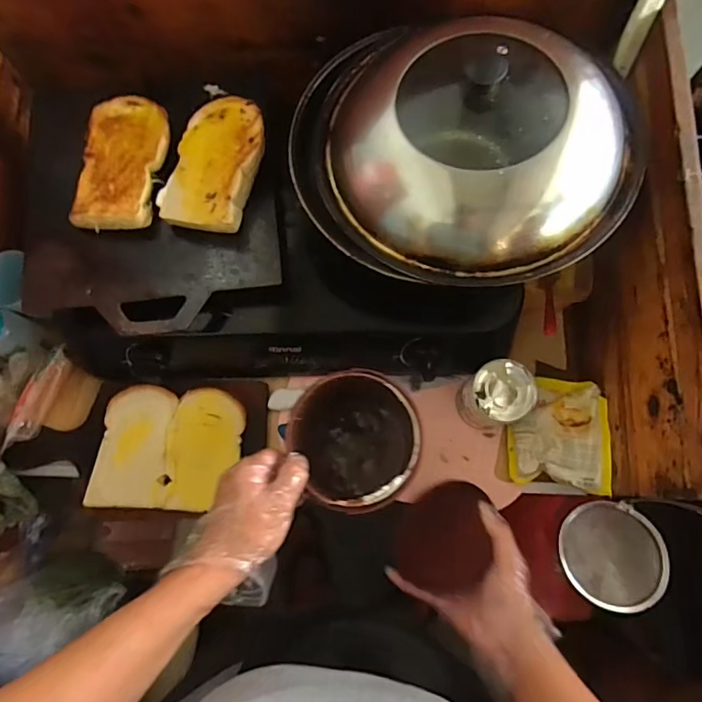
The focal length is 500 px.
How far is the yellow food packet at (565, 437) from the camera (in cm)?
62.9
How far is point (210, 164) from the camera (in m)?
0.548
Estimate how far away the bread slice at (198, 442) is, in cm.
63.9
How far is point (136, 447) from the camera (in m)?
0.629
